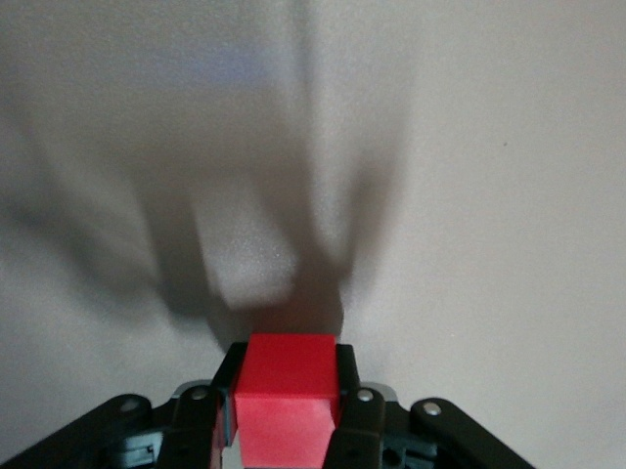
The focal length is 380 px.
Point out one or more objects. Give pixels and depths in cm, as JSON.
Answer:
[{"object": "red cube", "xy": [286, 397], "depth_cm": 12.3}]

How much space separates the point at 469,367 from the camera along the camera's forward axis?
0.617 feet

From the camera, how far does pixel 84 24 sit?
0.319 ft

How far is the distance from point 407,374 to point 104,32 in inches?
7.00

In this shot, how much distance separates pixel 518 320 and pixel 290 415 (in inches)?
4.64

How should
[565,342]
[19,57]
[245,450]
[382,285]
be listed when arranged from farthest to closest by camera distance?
[565,342]
[382,285]
[245,450]
[19,57]

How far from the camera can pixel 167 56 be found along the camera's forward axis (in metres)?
0.10

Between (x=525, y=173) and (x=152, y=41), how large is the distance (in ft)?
0.43

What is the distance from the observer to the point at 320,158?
12.4cm

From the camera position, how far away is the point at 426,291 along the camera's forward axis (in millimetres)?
159

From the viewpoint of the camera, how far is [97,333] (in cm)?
14.4

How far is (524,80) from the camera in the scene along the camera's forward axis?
0.401ft

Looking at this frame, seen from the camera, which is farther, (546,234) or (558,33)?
(546,234)

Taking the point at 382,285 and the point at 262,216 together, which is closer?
the point at 262,216

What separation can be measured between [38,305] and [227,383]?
0.242 feet

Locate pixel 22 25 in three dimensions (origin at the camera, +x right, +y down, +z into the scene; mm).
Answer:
(-74, -54, 95)

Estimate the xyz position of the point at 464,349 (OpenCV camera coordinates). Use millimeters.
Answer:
(71, 53, 181)

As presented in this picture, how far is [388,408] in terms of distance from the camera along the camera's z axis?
11.8 cm
